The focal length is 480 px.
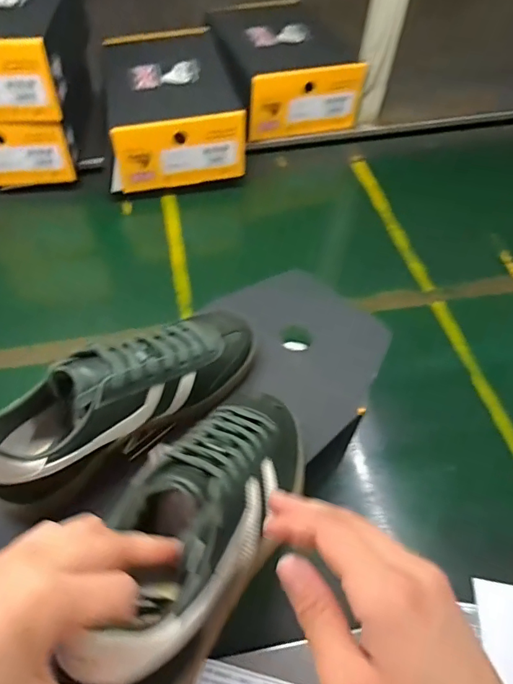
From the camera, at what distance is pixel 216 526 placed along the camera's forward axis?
0.269m

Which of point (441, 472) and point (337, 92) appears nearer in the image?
point (441, 472)

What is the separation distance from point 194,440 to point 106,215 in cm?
71.1

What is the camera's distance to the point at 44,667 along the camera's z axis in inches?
7.40

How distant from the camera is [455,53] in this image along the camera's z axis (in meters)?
1.303

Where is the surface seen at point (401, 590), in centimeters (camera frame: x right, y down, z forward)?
(6.0, 10.4, 20.3)

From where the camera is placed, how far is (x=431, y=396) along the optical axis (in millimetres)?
589

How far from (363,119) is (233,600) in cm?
85.7

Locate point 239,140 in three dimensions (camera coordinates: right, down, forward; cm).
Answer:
(-2.9, -31.3, 76.7)

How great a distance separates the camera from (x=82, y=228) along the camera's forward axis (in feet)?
2.994

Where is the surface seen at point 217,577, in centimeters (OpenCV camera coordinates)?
(-2.3, 13.5, 26.8)

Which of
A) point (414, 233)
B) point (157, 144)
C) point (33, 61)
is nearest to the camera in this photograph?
point (33, 61)

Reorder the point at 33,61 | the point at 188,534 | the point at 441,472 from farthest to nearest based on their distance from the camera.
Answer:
the point at 33,61, the point at 441,472, the point at 188,534

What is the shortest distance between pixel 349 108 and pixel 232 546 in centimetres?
82.4

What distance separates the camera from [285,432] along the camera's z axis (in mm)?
402

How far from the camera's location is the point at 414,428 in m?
0.587

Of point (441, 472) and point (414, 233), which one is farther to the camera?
point (414, 233)

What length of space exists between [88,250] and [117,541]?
2.607ft

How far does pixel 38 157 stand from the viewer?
2.489 ft

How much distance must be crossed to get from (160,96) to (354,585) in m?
0.811

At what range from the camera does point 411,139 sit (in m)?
0.925

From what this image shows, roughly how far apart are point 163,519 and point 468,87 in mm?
1353
